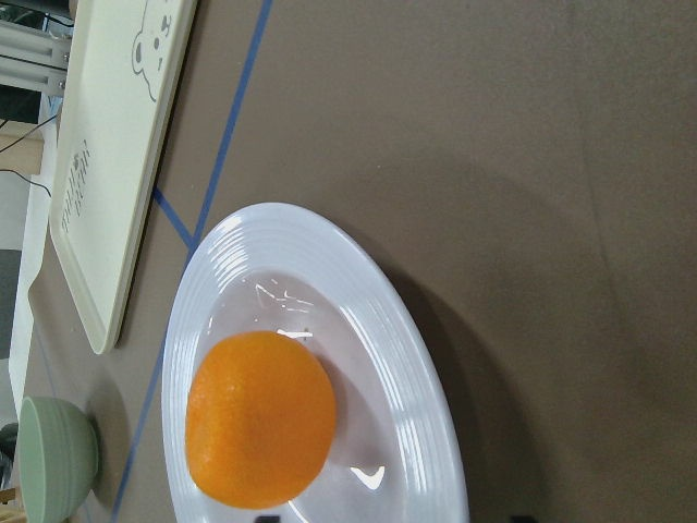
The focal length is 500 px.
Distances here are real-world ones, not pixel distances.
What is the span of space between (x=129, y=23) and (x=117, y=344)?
11.62 inches

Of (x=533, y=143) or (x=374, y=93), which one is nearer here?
(x=533, y=143)

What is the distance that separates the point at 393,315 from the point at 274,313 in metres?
0.098

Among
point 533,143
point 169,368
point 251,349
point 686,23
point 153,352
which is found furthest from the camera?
point 153,352

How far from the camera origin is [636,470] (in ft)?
0.474

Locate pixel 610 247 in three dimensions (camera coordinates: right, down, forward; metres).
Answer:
(0.078, -0.004, 0.150)

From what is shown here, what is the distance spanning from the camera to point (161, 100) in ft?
1.212

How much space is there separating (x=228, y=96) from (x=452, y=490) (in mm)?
265

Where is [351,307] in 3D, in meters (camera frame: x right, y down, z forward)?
(0.001, 0.018, 0.185)

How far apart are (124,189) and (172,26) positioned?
0.163 m

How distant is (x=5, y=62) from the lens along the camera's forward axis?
540 millimetres

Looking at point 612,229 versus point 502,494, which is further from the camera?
point 502,494

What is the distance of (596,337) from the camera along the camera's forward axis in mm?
153

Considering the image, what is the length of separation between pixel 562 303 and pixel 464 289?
1.47 inches

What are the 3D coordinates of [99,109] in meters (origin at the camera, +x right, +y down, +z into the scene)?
(-0.252, -0.152, 0.507)

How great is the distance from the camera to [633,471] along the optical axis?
14.5cm

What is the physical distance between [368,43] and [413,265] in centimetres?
10.3

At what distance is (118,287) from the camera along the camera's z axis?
0.437 meters

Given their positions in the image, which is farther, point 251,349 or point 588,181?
point 251,349

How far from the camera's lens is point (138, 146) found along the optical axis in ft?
1.406

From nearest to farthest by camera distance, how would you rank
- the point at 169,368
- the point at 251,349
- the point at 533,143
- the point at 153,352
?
the point at 533,143 → the point at 251,349 → the point at 169,368 → the point at 153,352

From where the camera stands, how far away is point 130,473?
1.495 ft

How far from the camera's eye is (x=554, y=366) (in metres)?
0.162
